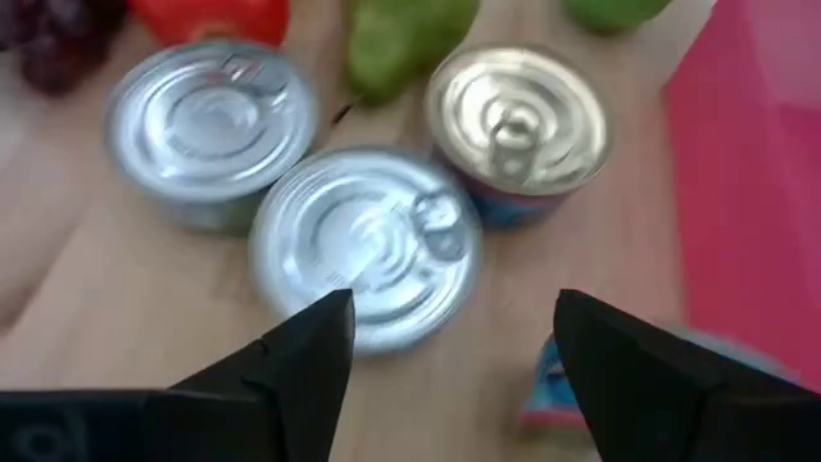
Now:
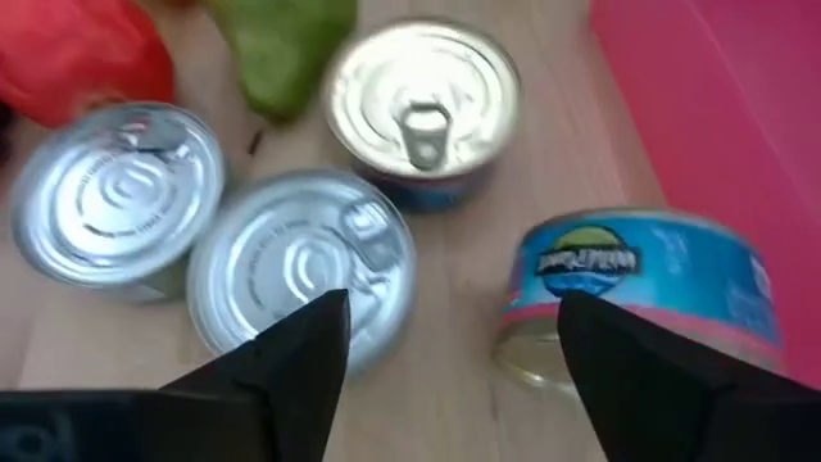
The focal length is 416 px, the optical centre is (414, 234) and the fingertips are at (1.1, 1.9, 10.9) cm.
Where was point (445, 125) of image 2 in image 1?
[533, 148]
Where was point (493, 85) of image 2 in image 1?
[585, 128]
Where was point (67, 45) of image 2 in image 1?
out of view
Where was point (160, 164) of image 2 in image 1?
[255, 105]
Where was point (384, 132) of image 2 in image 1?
[473, 138]
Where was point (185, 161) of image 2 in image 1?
[279, 108]
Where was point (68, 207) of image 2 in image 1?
[158, 116]
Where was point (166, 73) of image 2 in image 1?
[281, 26]
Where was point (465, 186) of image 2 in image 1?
[536, 208]
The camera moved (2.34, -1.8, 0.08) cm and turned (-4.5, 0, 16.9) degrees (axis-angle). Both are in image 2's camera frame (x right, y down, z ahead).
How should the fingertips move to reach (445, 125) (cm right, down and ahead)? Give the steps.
Same point in image 1: (533, 148)
Lens distortion: small
Corrected for the turn = (533, 148) rotated by (4.5, 0, -16.9) degrees = (500, 82)
Parallax in x = 500 - 445 = 55 px
Pixels from centre = 500 - 414 = 86 px
Depth = (focal length * move right - pixels from centre * move ahead) / parallax = (416 * 2.34 - 86 * 0.08) / 55 = (973.44 - 6.88) / 55 = 966.56 / 55 = 17.6 cm
Right of the camera = (x - centre x) * depth / focal length = (445 - 414) * 17.6 / 416 = 1.3 cm
Down from the camera = (y - centre y) * depth / focal length = (125 - 234) * 17.6 / 416 = -4.6 cm
From the fingertips = (right, down, depth) - fingertips = (1.3, -4.6, 17.6) - (1.1, 1.9, 10.9) = (0.2, -6.5, 6.7) cm
Between the fingers? no
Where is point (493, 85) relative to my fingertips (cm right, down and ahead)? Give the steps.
Same point in image 1: (585, 128)
Lens distortion: small
Corrected for the turn = (585, 128) rotated by (4.5, 0, -16.9) degrees = (546, 46)
Parallax in x = 546 - 493 = 53 px
Pixels from centre = 546 - 414 = 132 px
Depth = (focal length * move right - pixels from centre * move ahead) / parallax = (416 * 2.34 - 132 * 0.08) / 53 = (973.44 - 10.56) / 53 = 962.88 / 53 = 18.2 cm
Right of the camera = (x - centre x) * depth / focal length = (493 - 414) * 18.2 / 416 = 3.5 cm
Down from the camera = (y - centre y) * depth / focal length = (85 - 234) * 18.2 / 416 = -6.5 cm
From the fingertips = (right, down, depth) - fingertips = (3.5, -6.5, 18.2) - (1.1, 1.9, 10.9) = (2.4, -8.4, 7.3) cm
Between the fingers? no
